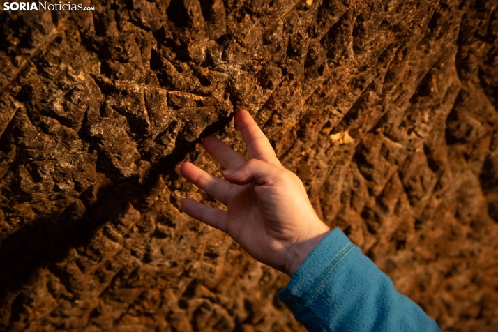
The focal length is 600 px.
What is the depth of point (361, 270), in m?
0.662
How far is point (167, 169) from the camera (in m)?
0.746
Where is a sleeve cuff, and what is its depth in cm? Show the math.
Position in the image: (315, 270)
Edges: (287, 306), (344, 234)
Span in pixels = sqrt((344 - 287)^2 + (306 - 234)^2) = 92 px
Physical span: about 10.0 cm
Depth = focal length * physical span / span in pixels = 600 * 10.0 / 92 = 65.2 cm
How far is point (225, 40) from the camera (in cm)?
65.0
